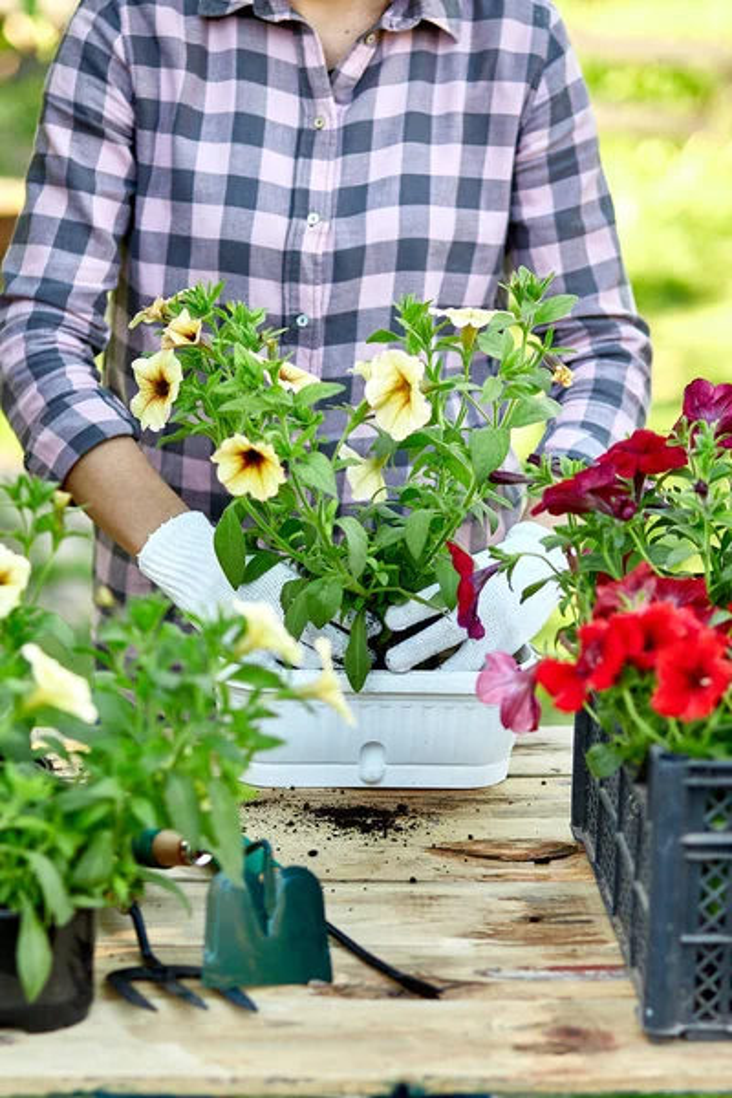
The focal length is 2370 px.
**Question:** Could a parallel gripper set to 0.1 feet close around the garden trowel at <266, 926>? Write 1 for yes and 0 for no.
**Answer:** 0

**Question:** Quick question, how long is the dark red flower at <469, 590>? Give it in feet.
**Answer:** 0.2 feet

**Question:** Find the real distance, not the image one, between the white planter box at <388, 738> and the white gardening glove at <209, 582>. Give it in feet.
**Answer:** 0.6 feet

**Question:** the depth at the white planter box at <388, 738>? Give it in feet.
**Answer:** 5.7 feet

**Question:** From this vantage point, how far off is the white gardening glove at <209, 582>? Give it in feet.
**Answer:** 5.9 feet

